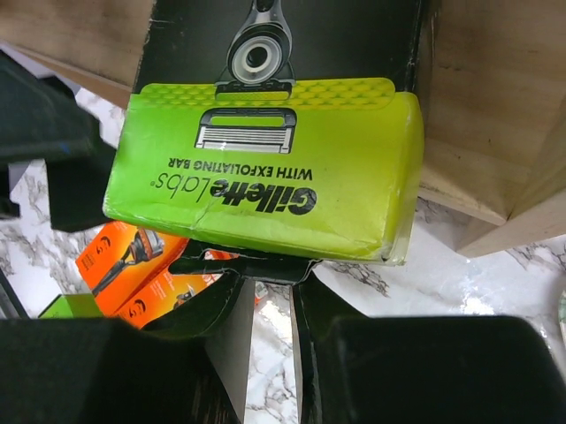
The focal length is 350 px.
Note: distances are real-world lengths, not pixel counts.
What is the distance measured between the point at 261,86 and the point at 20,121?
77mm

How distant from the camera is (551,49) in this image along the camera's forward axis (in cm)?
12.7

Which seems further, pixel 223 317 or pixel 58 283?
pixel 58 283

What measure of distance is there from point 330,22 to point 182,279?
13.66 inches

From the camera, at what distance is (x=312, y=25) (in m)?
0.10

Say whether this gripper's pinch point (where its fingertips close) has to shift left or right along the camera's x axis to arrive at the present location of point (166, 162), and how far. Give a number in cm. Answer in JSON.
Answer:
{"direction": "left", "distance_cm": 3.1}

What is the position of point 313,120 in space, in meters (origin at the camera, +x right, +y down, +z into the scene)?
(0.008, -0.026, 0.097)

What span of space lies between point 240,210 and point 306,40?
0.178 ft

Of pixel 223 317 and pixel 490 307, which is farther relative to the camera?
pixel 490 307

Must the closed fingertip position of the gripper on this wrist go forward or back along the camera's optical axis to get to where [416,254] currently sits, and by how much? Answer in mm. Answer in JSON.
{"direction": "forward", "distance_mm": 182}

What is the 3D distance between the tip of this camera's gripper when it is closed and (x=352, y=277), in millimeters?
219

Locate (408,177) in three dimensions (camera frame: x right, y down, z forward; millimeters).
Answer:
(33, -10, 92)

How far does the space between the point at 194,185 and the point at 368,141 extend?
2.04 inches

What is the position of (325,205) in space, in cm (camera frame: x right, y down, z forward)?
(1.1, -0.2, 9.2)

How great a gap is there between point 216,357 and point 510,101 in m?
0.14

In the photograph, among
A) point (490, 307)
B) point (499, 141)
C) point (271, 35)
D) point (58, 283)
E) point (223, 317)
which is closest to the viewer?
point (223, 317)

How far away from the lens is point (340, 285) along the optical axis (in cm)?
35.4

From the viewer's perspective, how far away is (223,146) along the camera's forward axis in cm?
10.3

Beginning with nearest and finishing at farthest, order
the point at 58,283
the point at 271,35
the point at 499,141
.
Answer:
1. the point at 271,35
2. the point at 499,141
3. the point at 58,283

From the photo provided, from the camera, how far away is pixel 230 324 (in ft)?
0.30

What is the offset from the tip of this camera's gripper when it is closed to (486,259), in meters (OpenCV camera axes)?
(0.187, 0.021, 0.160)

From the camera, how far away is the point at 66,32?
0.758ft

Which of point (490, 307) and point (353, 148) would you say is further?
point (490, 307)

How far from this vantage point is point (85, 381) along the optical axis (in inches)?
1.33

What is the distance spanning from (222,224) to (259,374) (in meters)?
0.32

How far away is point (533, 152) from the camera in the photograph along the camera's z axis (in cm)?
12.5

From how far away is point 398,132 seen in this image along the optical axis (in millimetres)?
89
